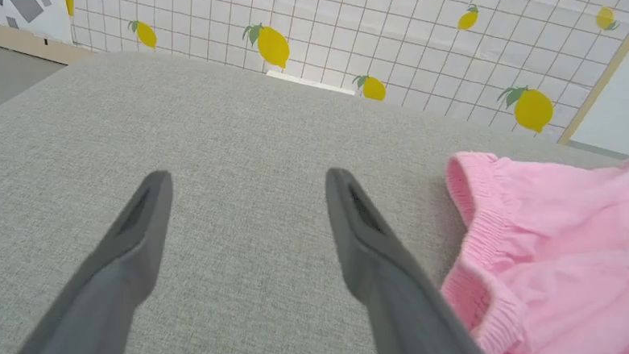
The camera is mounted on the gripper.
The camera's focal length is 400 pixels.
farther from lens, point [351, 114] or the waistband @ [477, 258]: point [351, 114]
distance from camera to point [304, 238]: 10 in
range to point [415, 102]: 38 in
